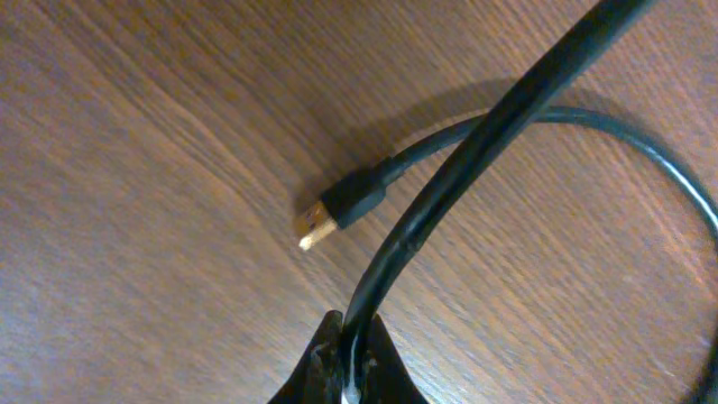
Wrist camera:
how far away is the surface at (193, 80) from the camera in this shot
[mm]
123
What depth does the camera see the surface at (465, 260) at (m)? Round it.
0.14
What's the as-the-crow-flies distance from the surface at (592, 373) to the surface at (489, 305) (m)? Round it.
0.06
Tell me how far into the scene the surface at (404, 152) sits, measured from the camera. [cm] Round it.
13
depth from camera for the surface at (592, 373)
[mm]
149
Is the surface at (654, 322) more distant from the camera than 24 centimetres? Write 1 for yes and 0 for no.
0
